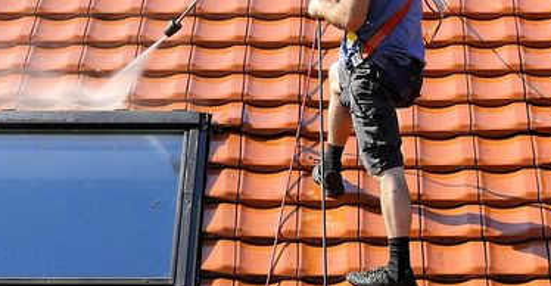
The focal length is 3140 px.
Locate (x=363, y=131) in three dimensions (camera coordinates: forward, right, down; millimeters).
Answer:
(13157, 367, -46)

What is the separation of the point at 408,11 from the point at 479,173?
1.14 meters

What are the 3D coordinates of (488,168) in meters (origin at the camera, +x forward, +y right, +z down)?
(14.20, 0.96, 0.12)

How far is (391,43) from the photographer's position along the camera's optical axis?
13242 mm

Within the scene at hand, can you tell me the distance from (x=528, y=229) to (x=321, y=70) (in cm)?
219

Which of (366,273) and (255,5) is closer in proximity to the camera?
(366,273)

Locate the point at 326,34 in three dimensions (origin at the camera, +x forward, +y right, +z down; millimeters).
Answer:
(16128, 261, -556)

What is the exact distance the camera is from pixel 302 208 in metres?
13.8

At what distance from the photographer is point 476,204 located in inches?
543

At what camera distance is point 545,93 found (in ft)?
49.5

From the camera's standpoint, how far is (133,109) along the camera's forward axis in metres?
14.9

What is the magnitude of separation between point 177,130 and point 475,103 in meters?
1.47

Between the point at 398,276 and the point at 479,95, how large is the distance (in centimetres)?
258

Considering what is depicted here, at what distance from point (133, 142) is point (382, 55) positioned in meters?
1.65

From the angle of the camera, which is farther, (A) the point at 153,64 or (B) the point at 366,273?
(A) the point at 153,64

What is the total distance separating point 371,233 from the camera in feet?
44.3

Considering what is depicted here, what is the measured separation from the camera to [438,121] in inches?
583

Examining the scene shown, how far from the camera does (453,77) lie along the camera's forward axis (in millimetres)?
15352

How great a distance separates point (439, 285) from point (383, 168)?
0.53 m

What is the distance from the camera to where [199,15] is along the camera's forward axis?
53.4 feet

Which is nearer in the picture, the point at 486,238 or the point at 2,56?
the point at 486,238
